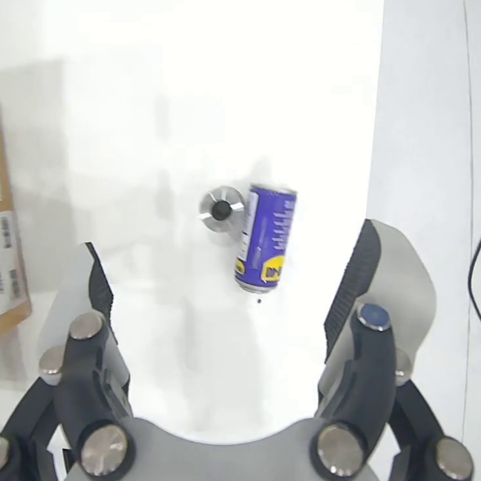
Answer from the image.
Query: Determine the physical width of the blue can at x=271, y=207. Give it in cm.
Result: 4.1 cm wide.
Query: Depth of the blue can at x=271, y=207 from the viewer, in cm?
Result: Estimated at 27.5 cm.
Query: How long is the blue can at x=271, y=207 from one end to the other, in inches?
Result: Around 3.8 in long.
